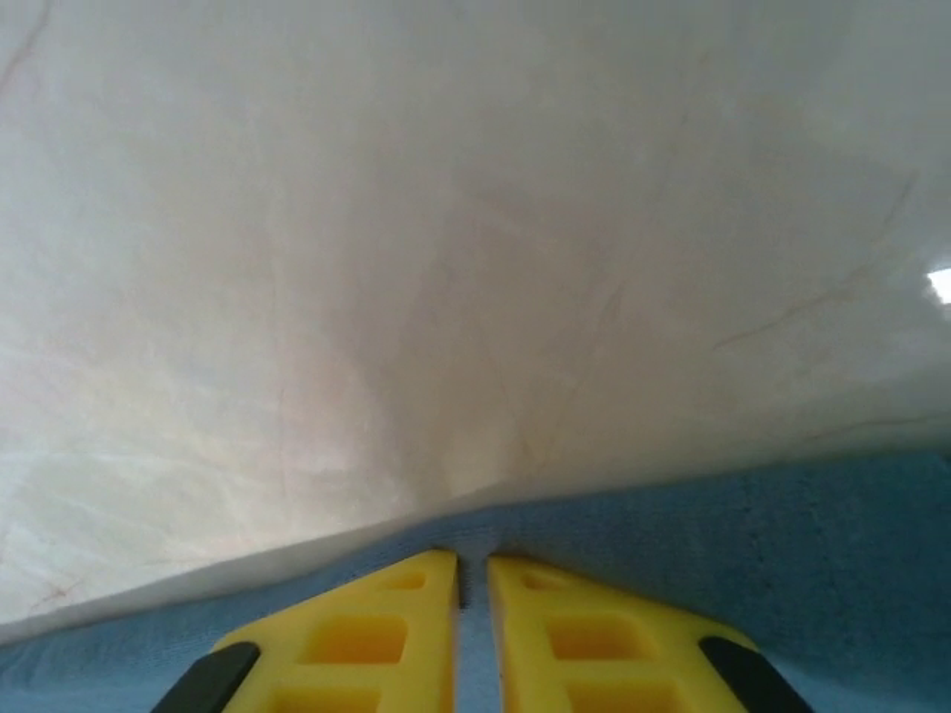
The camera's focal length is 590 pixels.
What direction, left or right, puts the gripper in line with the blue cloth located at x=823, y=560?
Right.
